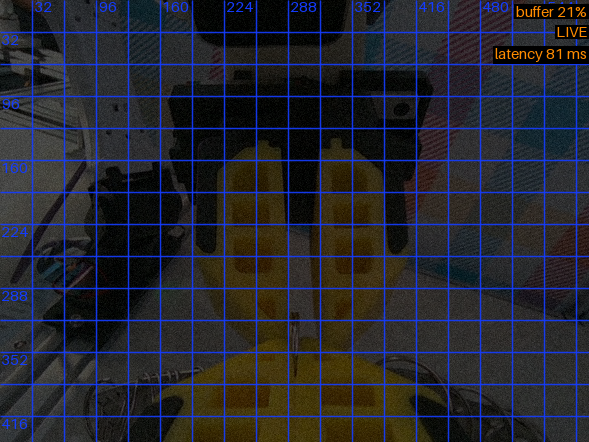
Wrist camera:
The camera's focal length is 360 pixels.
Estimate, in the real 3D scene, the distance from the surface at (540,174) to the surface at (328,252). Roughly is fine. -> Around 0.67 meters.
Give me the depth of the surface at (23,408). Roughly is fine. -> 0.30 meters, roughly.
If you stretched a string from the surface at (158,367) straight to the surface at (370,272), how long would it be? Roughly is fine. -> roughly 0.33 meters
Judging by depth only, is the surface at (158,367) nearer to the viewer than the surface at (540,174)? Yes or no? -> Yes.
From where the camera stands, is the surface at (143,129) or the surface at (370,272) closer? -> The surface at (370,272), by the look of it.
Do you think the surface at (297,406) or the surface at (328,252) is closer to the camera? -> Pretty sure it's the surface at (297,406).
